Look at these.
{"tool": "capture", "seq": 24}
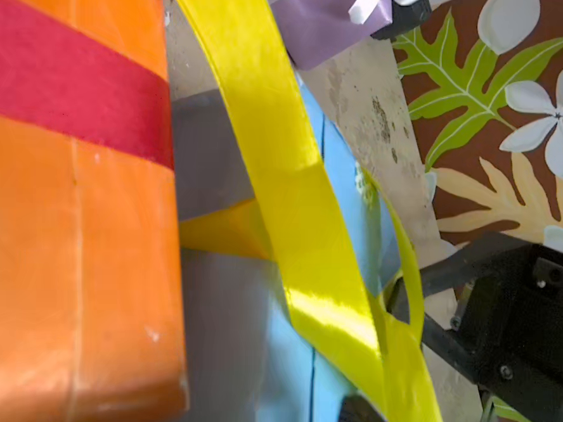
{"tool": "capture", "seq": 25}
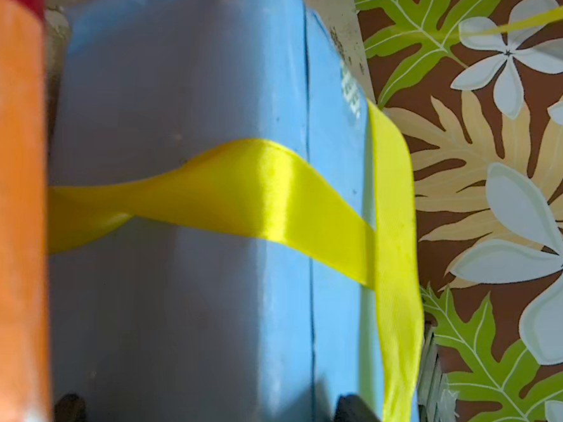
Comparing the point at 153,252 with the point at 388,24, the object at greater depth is the point at 388,24.
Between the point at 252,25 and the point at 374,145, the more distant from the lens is the point at 374,145.
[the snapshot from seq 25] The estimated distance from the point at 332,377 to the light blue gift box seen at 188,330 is 3.8 centimetres.
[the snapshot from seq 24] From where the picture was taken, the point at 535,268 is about 22.0 centimetres away.
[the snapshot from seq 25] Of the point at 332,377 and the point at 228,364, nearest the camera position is the point at 228,364.
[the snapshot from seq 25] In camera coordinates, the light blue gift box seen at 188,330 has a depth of 8.6 centimetres.
